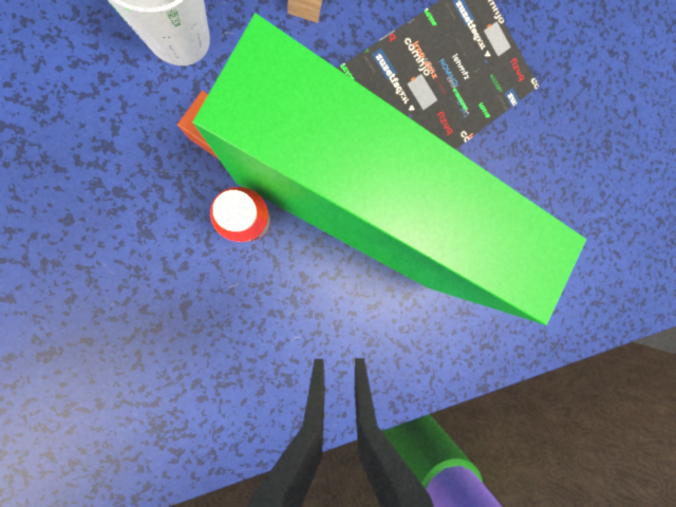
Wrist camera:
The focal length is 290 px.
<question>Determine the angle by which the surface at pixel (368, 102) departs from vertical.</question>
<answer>90 deg</answer>
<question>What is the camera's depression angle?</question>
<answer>78 deg</answer>
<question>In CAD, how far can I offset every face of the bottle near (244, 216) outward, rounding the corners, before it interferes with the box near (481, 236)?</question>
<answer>0.005 m</answer>
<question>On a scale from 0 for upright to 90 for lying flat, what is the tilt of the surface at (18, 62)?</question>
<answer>90 deg</answer>
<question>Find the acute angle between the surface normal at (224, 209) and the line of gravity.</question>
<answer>0 deg</answer>
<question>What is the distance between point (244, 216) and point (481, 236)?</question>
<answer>0.166 m</answer>
